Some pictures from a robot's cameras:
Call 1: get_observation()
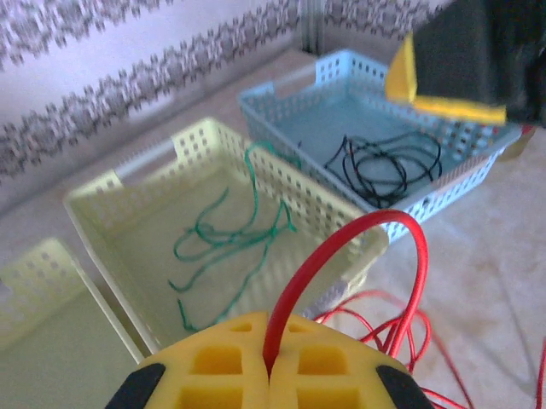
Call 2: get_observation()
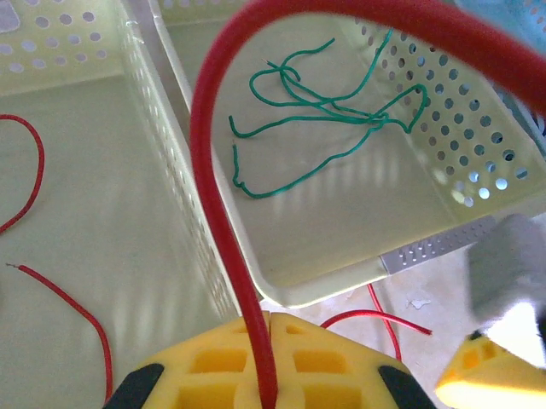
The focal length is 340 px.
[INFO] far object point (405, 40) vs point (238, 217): point (405, 40)
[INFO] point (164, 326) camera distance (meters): 0.210
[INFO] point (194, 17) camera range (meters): 0.311
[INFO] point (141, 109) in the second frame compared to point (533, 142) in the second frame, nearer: point (533, 142) in the second frame
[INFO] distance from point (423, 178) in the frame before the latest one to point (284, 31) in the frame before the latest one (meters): 0.470
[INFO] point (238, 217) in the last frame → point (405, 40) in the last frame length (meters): 0.235
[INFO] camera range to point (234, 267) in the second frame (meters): 0.053
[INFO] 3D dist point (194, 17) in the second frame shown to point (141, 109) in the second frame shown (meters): 0.114
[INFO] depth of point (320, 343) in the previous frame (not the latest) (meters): 0.072
